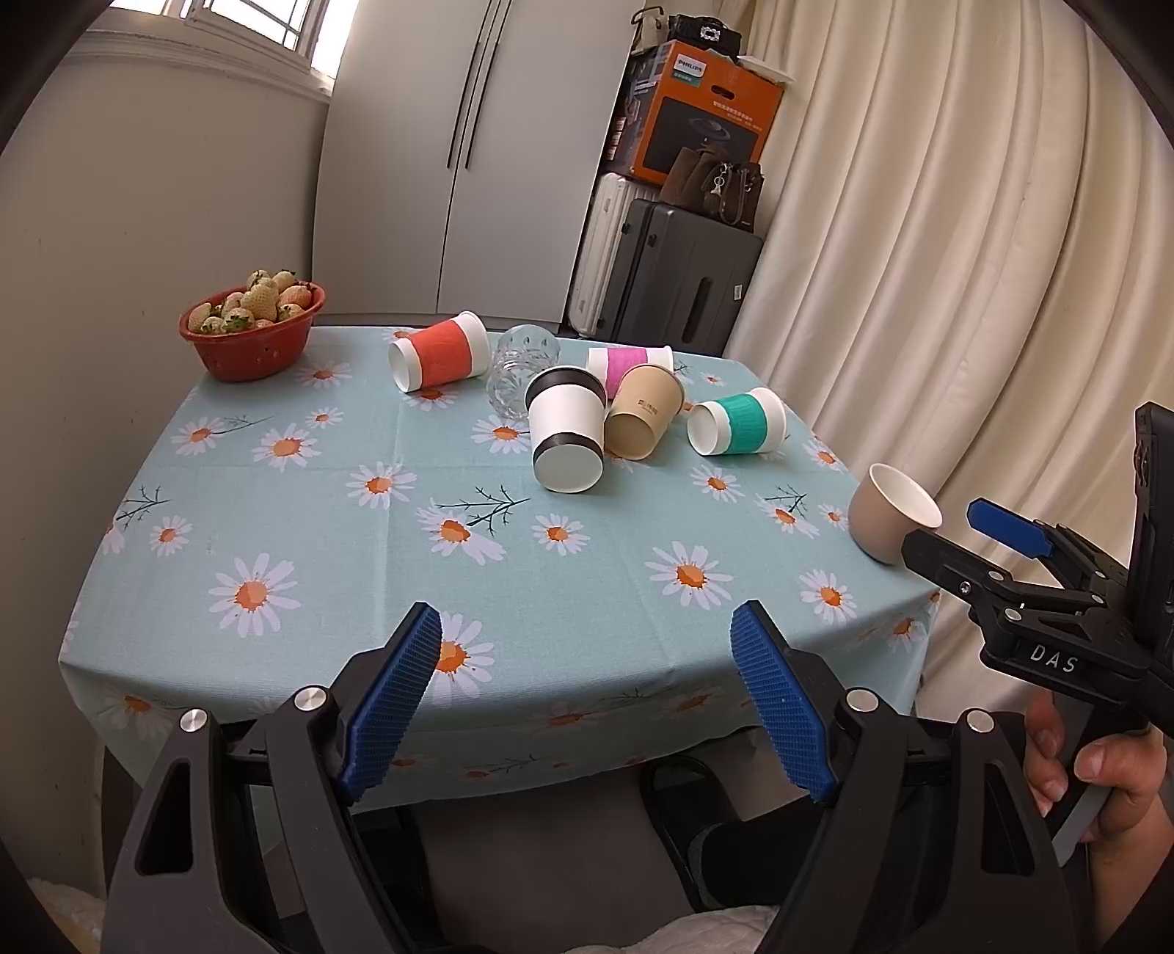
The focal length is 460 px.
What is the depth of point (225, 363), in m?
0.34
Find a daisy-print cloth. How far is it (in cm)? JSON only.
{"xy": [299, 505], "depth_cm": 28.4}
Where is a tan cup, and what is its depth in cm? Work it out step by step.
Position in the image: (650, 395)
Opposite edges: (614, 400), (669, 425)
Size in the image = sqrt((669 - 614)^2 + (425 - 400)^2) = 60 px
Actual size ≈ 5.6 cm
Distance = focal length * actual size / size in the image = 460 * 5.6 / 60 = 42.9 cm
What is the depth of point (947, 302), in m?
0.69
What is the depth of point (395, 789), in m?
0.30
